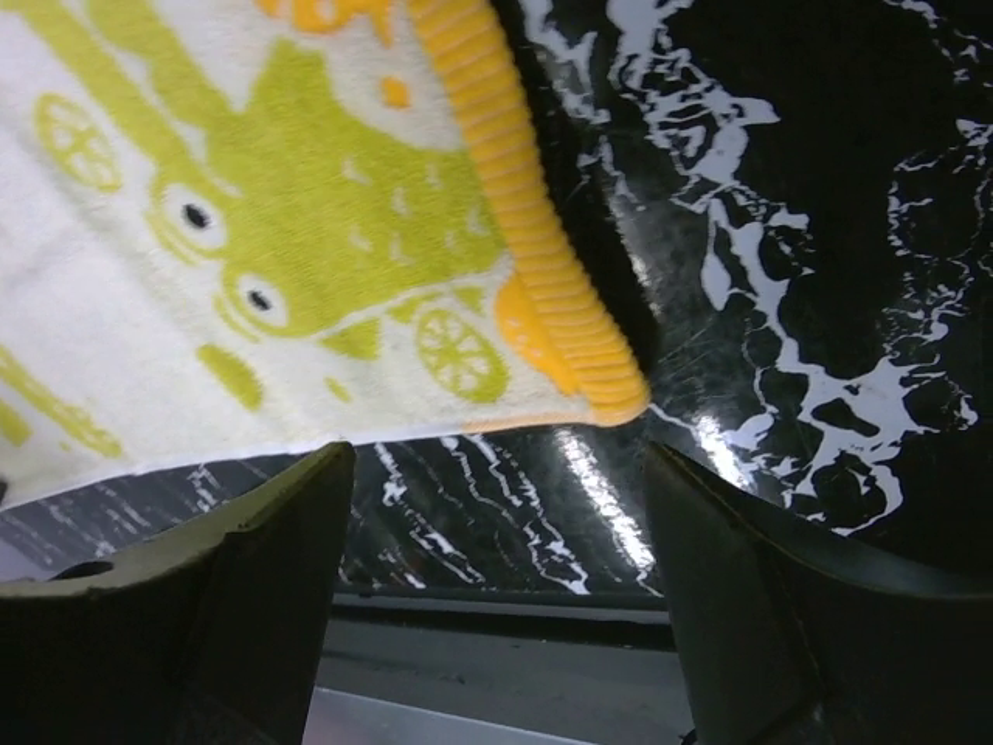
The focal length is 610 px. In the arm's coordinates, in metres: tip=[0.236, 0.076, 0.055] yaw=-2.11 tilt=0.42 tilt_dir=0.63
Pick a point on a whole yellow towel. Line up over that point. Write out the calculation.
Whole yellow towel: pixel (284, 239)
Where the gripper would land: (552, 353)
Gap right in the picture: about -0.095 m
Gap up in the picture: about 0.018 m
Picture right, in the arm's axes = (cos(yaw), sin(yaw)) = (cos(-2.11), sin(-2.11)) = (-0.513, -0.858)
Picture up, in the arm's axes = (-sin(yaw), cos(yaw)) = (0.858, -0.513)
Move = gap right * picture right + gap up * picture up = -0.095 * (-0.513, -0.858) + 0.018 * (0.858, -0.513) = (0.064, 0.072) m
Goal = tip + move = (0.236, 0.076) + (0.064, 0.072) = (0.300, 0.148) m
Distance to move = sqrt(0.064^2 + 0.072^2) = 0.096 m
Already lined up (within 0.02 m)? 0.096 >= 0.02, so no
